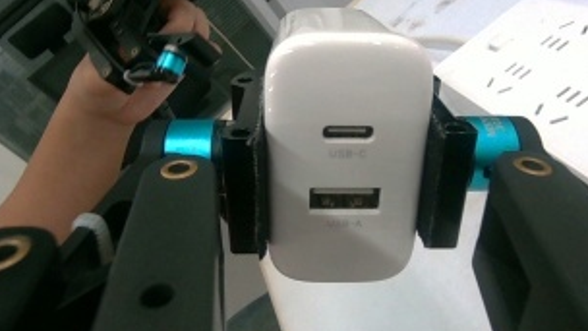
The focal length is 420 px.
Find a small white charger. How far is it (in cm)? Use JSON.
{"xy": [347, 74], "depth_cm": 8.1}
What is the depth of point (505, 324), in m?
0.070
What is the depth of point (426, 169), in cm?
8.9
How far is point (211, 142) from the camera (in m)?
0.085
